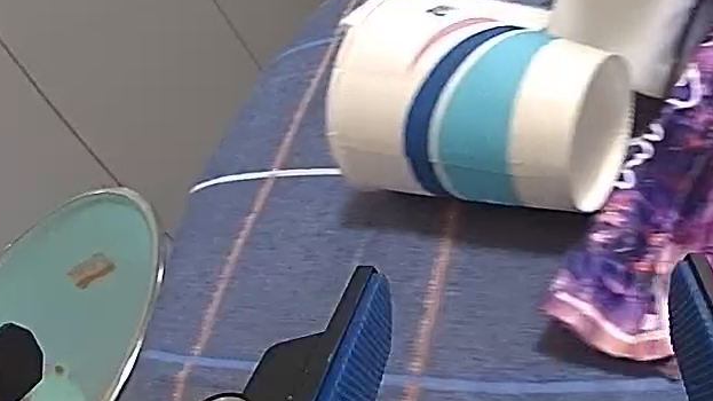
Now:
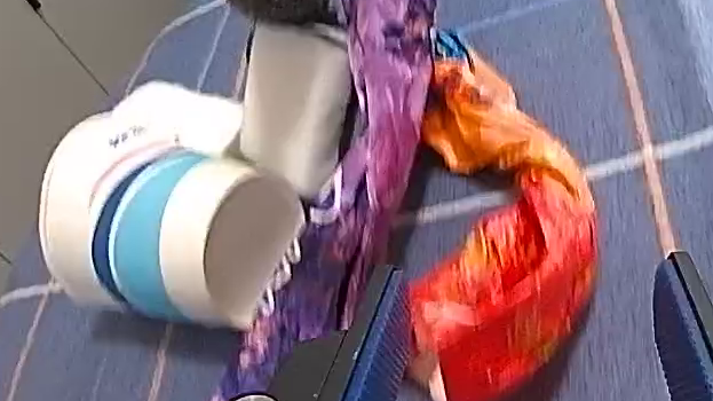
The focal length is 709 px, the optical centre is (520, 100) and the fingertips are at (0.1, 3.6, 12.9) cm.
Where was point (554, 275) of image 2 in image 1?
out of view
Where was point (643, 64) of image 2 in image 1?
out of view
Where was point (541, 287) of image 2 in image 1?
out of view
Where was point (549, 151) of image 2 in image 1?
out of view
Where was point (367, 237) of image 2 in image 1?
out of view
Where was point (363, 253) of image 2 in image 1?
out of view
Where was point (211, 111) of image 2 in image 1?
[506, 9]
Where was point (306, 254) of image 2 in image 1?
[663, 140]
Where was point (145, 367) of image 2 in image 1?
[424, 256]
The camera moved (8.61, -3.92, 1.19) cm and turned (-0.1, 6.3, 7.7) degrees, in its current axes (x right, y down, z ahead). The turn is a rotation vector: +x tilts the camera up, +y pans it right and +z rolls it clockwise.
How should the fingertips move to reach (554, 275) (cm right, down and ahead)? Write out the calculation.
Match in image 1: out of view, so can't triangulate
Depth ≈ 15.9 cm
Right of the camera = (x - centre x) * depth / focal length = (554 - 520) * 15.9 / 709 = 0.8 cm
Down from the camera = (y - centre y) * depth / focal length = (275 - 100) * 15.9 / 709 = 3.9 cm
Offset = (right, down, depth) - fingertips = (0.8, 3.9, 15.9) - (0.1, 3.6, 12.9) = (0.7, 0.3, 3.0) cm
Would the fingertips close on that exact spot? no
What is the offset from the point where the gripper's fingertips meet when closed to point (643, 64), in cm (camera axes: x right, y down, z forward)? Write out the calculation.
Match in image 1: out of view, so can't triangulate
Depth ≈ 24.1 cm
Right of the camera = (x - centre x) * depth / focal length = (643 - 520) * 24.1 / 709 = 4.2 cm
Down from the camera = (y - centre y) * depth / focal length = (64 - 100) * 24.1 / 709 = -1.2 cm
Offset = (right, down, depth) - fingertips = (4.2, -1.2, 24.1) - (0.1, 3.6, 12.9) = (4.1, -4.8, 11.2) cm
Would the fingertips close on that exact spot? no
